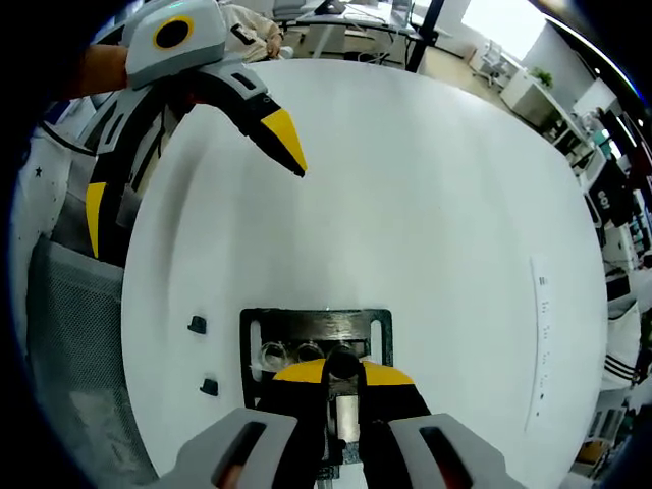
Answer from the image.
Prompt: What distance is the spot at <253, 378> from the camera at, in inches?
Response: 6.4 inches

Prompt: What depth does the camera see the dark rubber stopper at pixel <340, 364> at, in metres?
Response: 0.106 metres

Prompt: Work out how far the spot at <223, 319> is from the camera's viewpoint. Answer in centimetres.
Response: 17.7 centimetres

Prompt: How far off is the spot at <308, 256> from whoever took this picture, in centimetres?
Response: 20.2 centimetres

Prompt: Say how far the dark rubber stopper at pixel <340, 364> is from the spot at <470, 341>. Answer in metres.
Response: 0.173 metres

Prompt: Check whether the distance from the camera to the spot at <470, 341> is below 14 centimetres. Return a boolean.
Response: false

